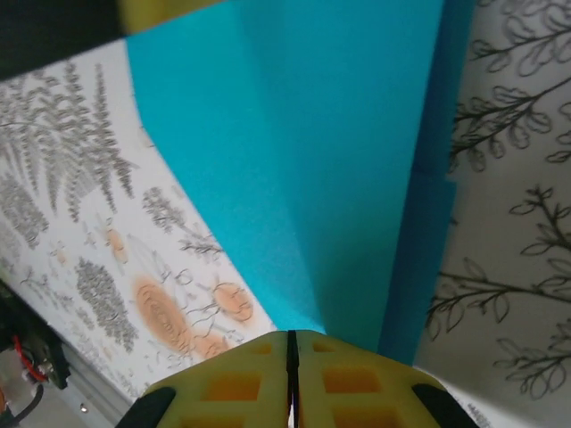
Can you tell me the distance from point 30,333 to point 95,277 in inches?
6.97

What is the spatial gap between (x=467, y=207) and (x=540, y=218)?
0.012 m

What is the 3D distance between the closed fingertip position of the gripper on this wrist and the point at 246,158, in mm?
52

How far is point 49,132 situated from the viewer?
6.31 inches

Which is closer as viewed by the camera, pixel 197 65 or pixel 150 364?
pixel 197 65

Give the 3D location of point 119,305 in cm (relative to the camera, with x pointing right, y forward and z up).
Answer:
(-9.2, 18.9, -5.0)

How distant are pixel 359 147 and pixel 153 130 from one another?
0.240 ft

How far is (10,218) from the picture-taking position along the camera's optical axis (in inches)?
9.69

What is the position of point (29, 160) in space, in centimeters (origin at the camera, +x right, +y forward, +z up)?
(-14.0, 18.6, 2.9)

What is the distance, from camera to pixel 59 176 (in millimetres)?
172

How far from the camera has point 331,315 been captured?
9.6 cm

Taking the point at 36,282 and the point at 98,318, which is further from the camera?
the point at 36,282

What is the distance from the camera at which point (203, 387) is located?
0.209 ft

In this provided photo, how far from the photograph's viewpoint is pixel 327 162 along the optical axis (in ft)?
0.264

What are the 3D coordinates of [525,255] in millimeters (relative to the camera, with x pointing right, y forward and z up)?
(46, 66, -8)

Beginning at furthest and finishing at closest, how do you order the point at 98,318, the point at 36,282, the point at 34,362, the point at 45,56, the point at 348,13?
the point at 34,362, the point at 36,282, the point at 98,318, the point at 348,13, the point at 45,56

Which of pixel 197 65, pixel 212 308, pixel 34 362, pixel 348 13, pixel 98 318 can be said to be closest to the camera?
pixel 348 13

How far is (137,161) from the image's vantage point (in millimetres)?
128

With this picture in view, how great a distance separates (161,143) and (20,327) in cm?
31.4

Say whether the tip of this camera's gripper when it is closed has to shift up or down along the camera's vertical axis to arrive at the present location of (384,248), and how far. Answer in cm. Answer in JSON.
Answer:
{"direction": "up", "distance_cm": 2.8}

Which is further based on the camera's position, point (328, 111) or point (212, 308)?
point (212, 308)

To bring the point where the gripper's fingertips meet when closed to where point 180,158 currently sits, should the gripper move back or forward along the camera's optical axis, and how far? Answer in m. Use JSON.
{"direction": "forward", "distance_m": 0.018}

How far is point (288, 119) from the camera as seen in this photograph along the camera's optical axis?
83mm

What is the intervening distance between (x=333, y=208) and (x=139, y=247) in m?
0.103

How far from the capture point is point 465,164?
0.218 feet

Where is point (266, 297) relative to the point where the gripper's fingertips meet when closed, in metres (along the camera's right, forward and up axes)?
(-0.008, 0.018, 0.009)

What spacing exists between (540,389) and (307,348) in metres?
0.051
